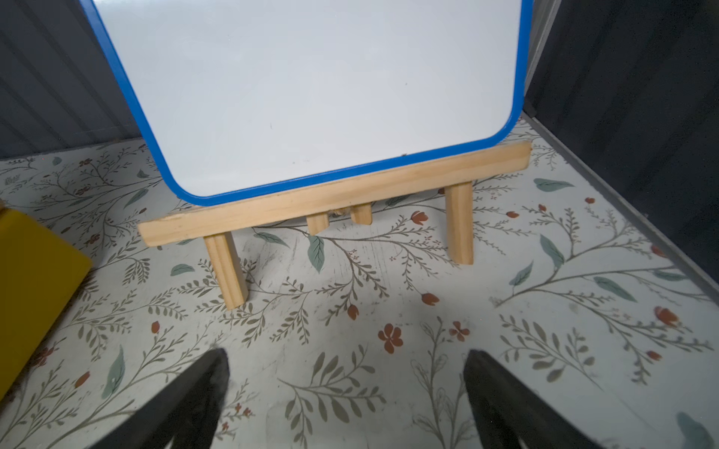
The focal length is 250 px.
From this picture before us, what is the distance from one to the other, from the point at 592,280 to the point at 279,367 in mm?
229

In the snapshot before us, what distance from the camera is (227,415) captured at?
0.153 metres

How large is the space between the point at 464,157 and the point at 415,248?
88mm

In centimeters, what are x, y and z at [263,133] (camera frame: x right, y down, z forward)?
(-4.7, -4.5, 13.8)

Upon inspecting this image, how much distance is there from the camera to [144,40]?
11.5cm

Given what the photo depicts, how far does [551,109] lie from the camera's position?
34.6cm

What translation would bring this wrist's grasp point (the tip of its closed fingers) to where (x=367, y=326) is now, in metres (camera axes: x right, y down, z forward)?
(0.013, 0.019, 0.082)

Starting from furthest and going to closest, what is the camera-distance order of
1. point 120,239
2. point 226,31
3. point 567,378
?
point 120,239 > point 567,378 > point 226,31

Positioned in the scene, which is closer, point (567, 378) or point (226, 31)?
point (226, 31)

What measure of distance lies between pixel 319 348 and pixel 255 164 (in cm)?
11.9

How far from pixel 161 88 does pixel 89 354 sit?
0.629 ft

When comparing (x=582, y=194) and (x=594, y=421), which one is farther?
(x=582, y=194)

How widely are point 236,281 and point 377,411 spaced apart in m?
0.122

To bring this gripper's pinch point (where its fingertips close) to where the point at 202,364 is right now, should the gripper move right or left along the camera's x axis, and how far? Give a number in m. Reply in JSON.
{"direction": "left", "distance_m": 0.049}

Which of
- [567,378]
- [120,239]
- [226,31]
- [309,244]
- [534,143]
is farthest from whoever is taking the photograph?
[534,143]

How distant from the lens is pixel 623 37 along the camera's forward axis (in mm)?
251

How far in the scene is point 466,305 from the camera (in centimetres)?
17.9

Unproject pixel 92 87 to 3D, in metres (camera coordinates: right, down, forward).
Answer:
(-0.382, -0.185, 0.375)

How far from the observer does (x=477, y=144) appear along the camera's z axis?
14.5 centimetres

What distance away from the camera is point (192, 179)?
149 millimetres

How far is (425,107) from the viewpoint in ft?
0.444

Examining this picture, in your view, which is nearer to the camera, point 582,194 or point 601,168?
point 582,194

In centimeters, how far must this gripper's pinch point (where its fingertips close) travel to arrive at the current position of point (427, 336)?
9.3

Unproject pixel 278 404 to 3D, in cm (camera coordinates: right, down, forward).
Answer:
(-4.3, 10.5, 15.4)

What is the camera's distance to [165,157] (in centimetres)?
14.2

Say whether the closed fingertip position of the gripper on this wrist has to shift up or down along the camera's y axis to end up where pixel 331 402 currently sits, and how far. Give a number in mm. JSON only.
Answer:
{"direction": "down", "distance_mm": 52}

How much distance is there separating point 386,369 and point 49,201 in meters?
0.431
